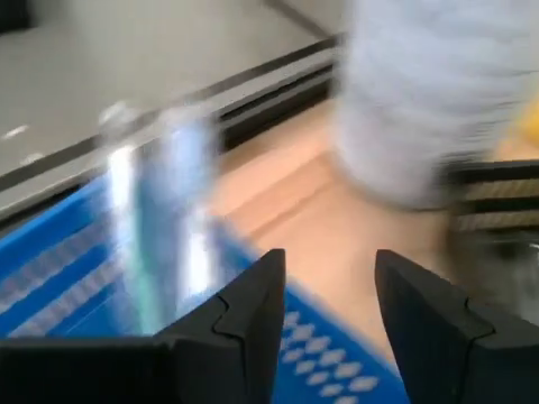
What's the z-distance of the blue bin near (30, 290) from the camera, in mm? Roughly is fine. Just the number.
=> 146
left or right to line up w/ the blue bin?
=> left
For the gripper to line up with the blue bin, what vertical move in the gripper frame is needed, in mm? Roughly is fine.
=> down by 27
